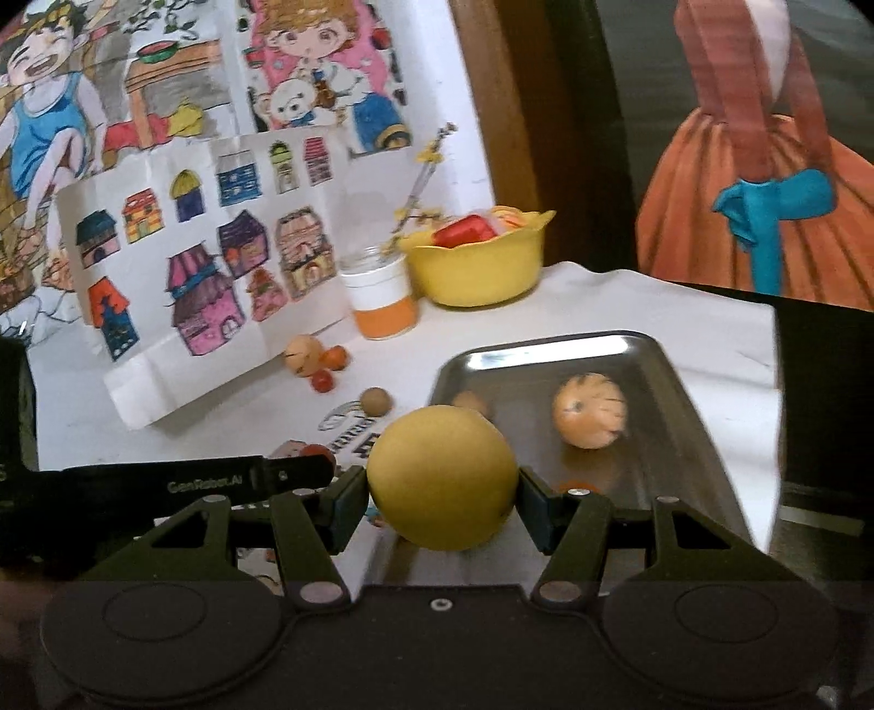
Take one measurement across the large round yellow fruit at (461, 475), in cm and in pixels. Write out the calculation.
True size ≈ 4.8 cm
Opposite edges: (370, 492), (517, 465)
Size in the image = √((517 - 370)² + (492 - 465)²) = 149 px
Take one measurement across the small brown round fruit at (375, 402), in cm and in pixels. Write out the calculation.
True size ≈ 3.1 cm
Opposite edges: (359, 402), (393, 402)
Size in the image = 393 - 359 = 34 px
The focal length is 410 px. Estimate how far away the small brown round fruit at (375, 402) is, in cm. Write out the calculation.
Distance = focal length · true size / size in the image = 410 · 3.1 / 34 = 37.4 cm
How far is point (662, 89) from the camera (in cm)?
51.6
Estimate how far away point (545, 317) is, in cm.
47.8
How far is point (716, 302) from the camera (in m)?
0.419
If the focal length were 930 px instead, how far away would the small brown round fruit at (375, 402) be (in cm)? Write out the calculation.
Distance = focal length · true size / size in the image = 930 · 3.1 / 34 = 84.8 cm
